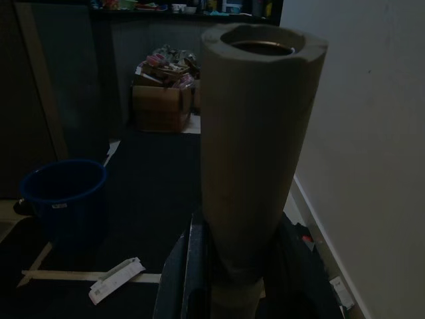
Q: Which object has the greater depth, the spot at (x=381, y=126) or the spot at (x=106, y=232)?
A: spot at (x=106, y=232)
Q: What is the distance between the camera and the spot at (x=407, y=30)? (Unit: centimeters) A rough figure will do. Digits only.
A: 55
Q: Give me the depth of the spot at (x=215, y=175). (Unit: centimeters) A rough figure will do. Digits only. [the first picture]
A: 6
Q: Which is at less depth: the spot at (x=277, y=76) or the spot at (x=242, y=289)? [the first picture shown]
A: spot at (x=277, y=76)
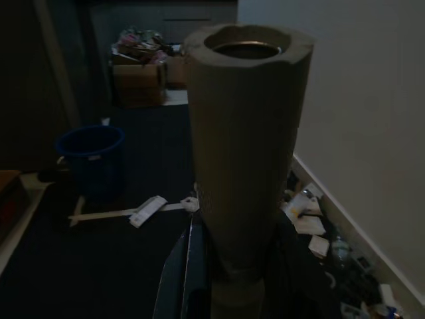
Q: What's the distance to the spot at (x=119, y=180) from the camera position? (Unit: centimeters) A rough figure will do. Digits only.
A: 101
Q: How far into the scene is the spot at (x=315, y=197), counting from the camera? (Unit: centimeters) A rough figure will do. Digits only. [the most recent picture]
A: 94
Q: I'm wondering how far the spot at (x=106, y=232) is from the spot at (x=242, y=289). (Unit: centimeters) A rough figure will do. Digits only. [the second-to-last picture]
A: 91
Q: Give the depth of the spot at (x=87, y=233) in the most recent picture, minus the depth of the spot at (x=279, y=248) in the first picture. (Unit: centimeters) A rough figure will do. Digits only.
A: 80
